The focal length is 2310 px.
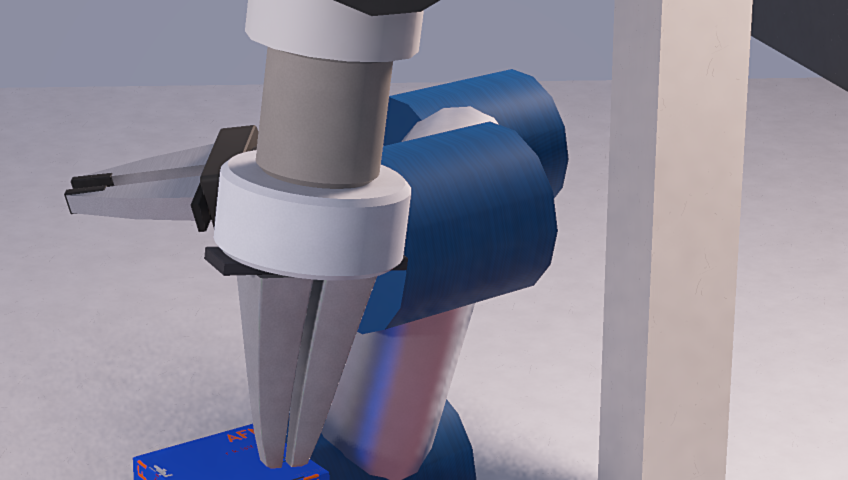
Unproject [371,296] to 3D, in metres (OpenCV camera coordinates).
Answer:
(-0.028, 0.030, 1.237)

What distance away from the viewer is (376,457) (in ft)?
4.345

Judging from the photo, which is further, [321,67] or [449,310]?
[449,310]

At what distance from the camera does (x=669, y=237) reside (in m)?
2.993

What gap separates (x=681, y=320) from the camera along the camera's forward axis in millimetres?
3034

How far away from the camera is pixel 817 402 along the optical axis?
3.948 meters

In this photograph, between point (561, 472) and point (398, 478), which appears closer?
point (398, 478)

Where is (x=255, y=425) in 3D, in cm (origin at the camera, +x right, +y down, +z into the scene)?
(-7.4, 8.1, 100.8)

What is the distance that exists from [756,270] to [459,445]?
3229 millimetres

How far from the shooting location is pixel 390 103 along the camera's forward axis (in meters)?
1.491

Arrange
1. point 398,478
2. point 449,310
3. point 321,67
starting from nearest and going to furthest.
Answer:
1. point 321,67
2. point 449,310
3. point 398,478

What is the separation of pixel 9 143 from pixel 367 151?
173.49 inches

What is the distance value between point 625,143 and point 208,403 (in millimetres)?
1052

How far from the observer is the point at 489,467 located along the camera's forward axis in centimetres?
370.4

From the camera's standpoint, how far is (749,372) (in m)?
4.067

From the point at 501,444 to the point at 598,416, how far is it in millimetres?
201

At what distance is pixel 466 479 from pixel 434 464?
2.7 centimetres

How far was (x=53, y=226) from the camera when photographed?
4750 mm

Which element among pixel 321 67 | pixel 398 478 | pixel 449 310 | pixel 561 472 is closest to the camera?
pixel 321 67

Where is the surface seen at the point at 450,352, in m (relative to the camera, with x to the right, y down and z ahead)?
(0.015, 0.063, 1.295)

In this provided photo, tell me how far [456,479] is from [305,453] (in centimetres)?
36.2

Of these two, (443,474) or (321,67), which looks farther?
(443,474)

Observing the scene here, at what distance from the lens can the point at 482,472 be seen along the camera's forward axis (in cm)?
368.7
